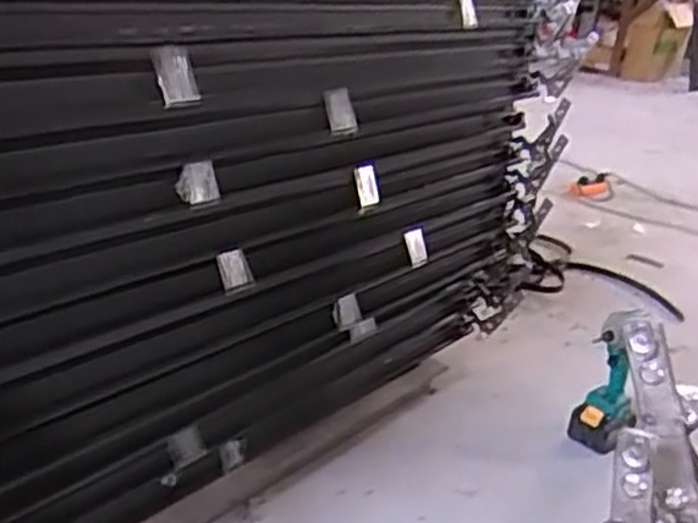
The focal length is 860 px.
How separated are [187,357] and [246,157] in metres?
0.261

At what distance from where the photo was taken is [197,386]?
1.102 meters

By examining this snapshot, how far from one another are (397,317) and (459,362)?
0.285 m

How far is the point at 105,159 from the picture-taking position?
861mm

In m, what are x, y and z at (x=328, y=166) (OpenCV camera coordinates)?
(-0.029, -0.131, 1.192)

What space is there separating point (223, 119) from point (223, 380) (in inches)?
14.26

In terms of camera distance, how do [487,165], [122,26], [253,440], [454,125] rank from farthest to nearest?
[487,165] → [454,125] → [253,440] → [122,26]

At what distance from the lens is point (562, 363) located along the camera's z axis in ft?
6.322

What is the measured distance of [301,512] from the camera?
52.00 inches

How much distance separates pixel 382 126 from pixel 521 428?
69.9cm

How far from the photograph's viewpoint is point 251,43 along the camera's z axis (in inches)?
38.61

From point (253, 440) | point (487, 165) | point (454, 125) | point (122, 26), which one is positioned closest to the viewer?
point (122, 26)

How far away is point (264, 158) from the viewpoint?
1.055 metres

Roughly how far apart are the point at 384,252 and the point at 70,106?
2.205 feet

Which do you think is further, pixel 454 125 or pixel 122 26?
pixel 454 125

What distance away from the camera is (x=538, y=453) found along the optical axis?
1.574 metres

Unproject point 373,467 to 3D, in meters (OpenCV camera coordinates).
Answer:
(0.040, 0.343, 1.453)

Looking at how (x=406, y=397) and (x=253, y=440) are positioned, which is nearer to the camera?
(x=253, y=440)

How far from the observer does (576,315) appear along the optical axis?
218.1cm

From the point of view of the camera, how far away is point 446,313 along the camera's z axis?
5.722 feet

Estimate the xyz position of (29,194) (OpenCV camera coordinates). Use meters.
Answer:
(-0.303, -0.063, 0.807)

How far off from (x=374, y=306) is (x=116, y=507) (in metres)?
0.517

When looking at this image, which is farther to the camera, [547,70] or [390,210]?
[547,70]
